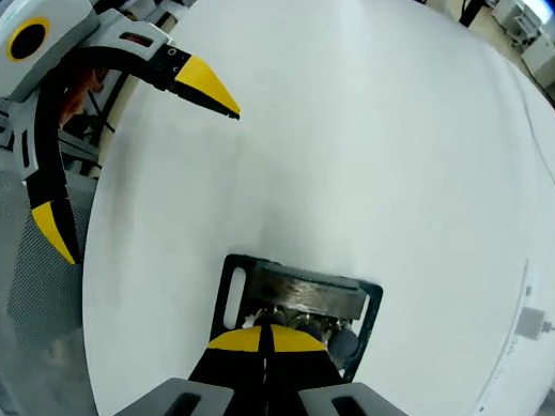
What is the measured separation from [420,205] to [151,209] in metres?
0.258

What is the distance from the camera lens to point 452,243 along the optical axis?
17.6 centimetres

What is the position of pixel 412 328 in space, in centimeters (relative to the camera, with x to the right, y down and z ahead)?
(13.1, 11.2, 16.6)

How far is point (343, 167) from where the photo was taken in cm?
19.2

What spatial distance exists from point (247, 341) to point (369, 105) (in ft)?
0.741

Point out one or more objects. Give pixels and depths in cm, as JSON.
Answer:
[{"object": "vise", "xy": [236, 294], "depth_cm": 18.0}]

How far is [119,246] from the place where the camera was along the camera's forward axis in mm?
194

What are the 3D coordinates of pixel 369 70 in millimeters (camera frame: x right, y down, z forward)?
(106, -157, 208)

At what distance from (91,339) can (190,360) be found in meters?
0.156

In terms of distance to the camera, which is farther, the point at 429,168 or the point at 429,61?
the point at 429,61

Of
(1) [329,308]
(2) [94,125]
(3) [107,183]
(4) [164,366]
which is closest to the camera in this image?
(1) [329,308]

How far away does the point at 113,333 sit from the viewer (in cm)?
18.0

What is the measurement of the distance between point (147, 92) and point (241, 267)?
239 millimetres

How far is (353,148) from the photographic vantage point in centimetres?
19.5

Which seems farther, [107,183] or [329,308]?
[107,183]

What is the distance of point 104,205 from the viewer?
203mm

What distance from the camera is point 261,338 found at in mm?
87

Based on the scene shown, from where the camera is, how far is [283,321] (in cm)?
12.7
